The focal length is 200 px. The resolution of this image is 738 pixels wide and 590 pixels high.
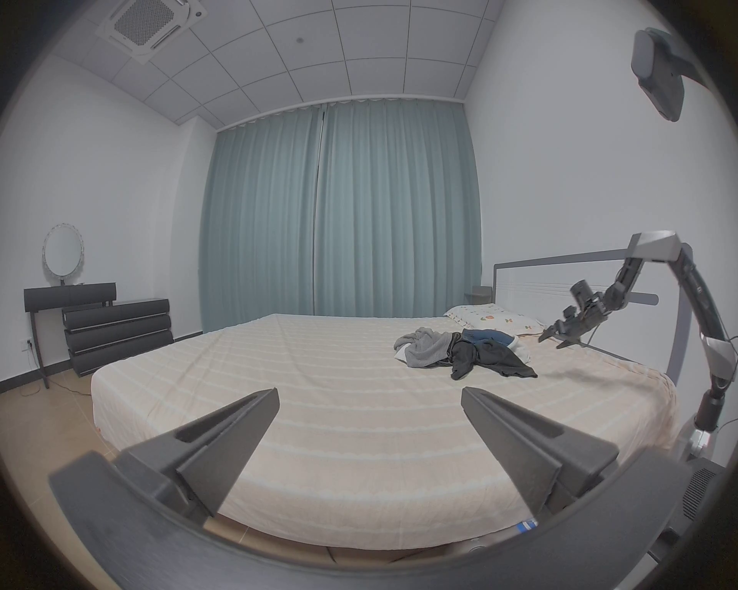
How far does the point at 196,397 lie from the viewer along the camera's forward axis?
394mm

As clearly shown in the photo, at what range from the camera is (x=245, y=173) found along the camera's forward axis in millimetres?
1972

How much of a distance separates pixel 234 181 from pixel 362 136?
164.7 centimetres

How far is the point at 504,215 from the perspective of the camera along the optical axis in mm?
1381

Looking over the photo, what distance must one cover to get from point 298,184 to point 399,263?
4.517 feet

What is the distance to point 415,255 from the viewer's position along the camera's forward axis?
189.1 cm

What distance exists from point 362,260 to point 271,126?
7.101 feet

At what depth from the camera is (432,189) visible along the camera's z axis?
1.83 metres

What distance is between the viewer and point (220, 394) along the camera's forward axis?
0.43 metres

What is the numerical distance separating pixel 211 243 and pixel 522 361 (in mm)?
3064

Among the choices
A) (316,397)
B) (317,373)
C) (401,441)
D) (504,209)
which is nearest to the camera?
(401,441)

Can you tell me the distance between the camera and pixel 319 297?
1980mm

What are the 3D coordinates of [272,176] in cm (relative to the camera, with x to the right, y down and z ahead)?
(-110.1, -135.0, 194.2)

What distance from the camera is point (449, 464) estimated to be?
0.26 metres

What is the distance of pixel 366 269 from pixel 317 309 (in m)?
0.64

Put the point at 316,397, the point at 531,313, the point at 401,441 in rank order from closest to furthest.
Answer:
the point at 401,441 < the point at 316,397 < the point at 531,313

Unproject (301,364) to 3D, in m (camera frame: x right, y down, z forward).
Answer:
(-0.244, 0.256, 0.685)

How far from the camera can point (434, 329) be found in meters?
1.21

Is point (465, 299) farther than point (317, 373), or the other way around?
point (465, 299)

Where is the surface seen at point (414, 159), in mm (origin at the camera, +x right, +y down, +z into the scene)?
(479, -1426, 1821)

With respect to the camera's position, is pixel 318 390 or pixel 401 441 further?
pixel 318 390

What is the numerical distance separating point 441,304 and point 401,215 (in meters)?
0.96

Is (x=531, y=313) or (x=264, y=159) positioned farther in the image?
(x=264, y=159)
